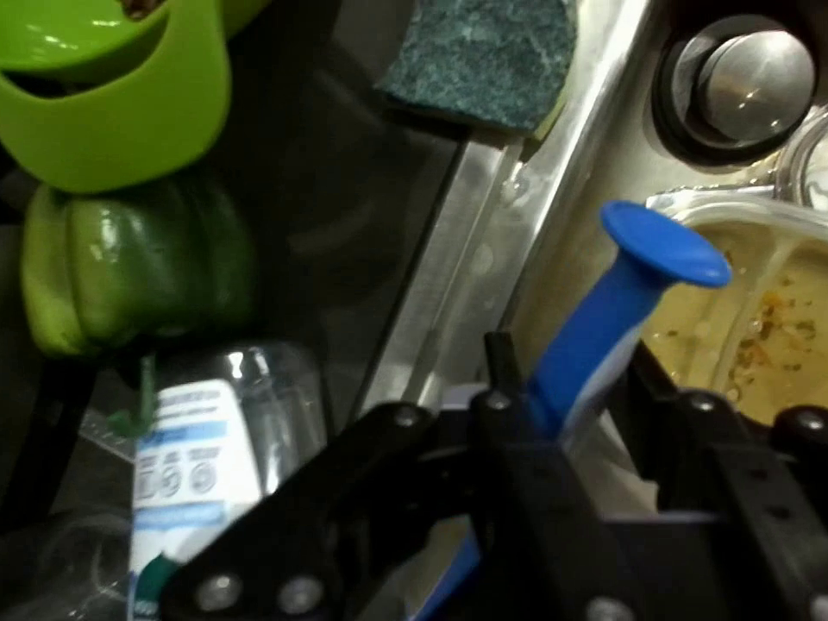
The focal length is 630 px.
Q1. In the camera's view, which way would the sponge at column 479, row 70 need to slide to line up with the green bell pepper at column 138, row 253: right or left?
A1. Left.

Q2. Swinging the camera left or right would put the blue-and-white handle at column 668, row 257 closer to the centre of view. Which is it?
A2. Right.

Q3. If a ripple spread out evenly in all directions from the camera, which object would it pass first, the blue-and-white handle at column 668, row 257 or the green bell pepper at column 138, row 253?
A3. The blue-and-white handle.

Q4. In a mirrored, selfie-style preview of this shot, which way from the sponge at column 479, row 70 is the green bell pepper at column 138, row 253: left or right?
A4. Right.

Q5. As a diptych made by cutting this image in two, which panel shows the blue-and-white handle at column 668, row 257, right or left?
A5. Right.

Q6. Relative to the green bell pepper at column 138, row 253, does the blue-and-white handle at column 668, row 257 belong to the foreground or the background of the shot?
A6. The foreground.

